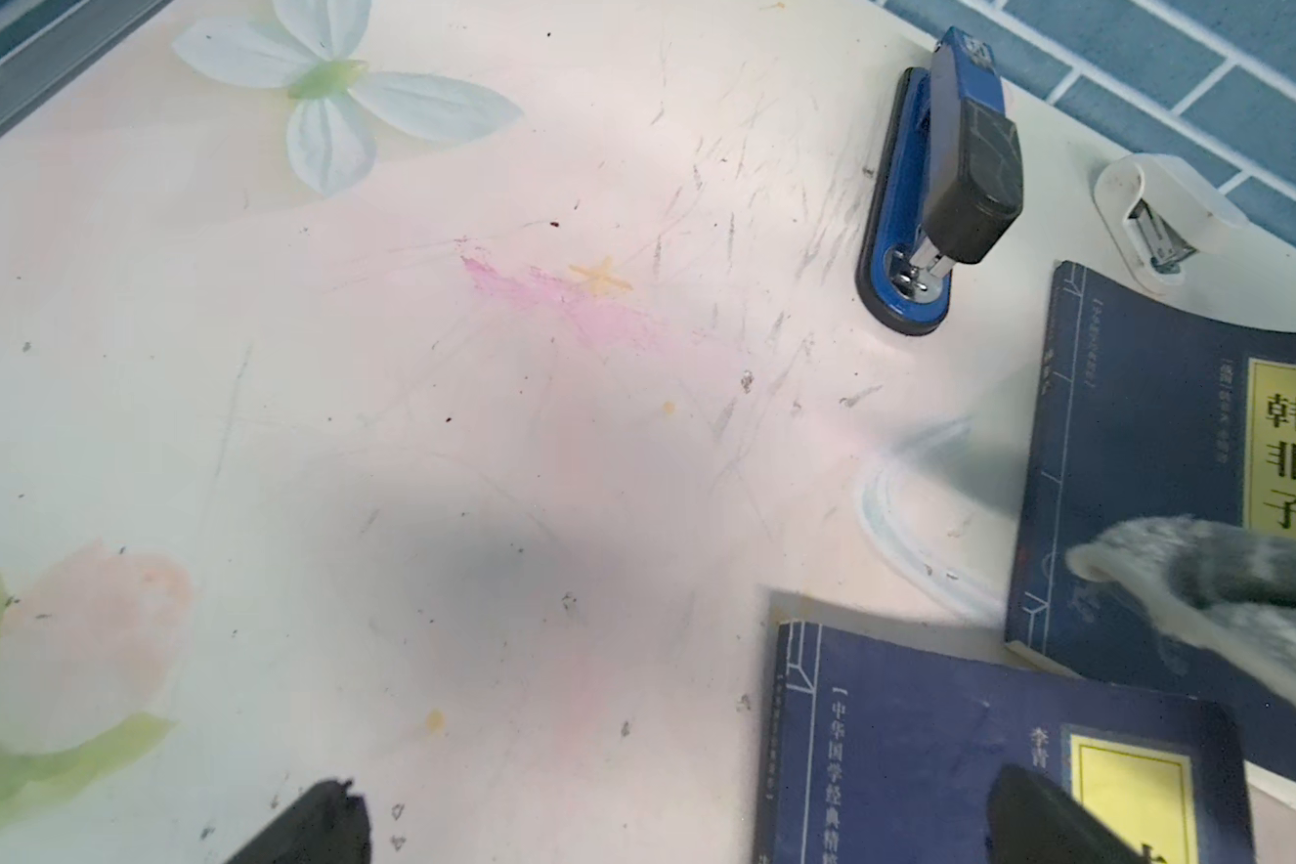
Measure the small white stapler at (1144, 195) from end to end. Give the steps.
Physical size ≈ 5.8 cm
Endpoints: (1115, 160), (1194, 254)
Size in the image = sqrt((1194 - 1115)^2 + (254 - 160)^2) = 123 px
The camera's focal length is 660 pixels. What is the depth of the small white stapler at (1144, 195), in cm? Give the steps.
Depth = focal length * physical size / size in the image = 660 * 5.8 / 123 = 31.1 cm
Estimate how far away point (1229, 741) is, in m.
0.193
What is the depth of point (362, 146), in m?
0.241
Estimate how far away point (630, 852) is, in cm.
17.4
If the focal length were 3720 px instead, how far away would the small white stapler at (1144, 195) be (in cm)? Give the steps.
Depth = focal length * physical size / size in the image = 3720 * 5.8 / 123 = 175.4 cm
